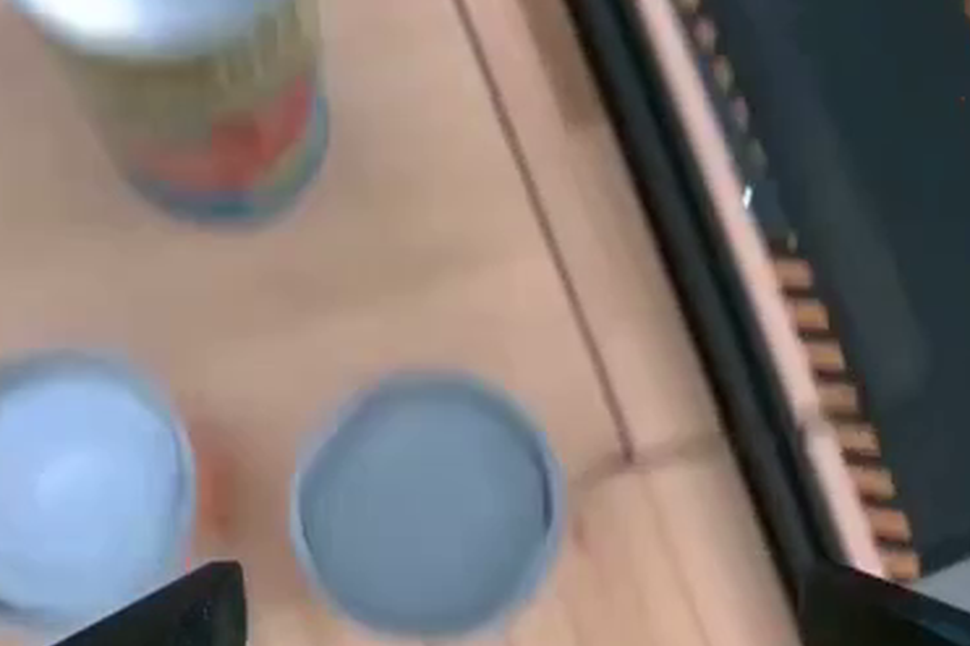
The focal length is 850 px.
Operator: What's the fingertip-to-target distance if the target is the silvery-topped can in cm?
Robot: approx. 13.3 centimeters
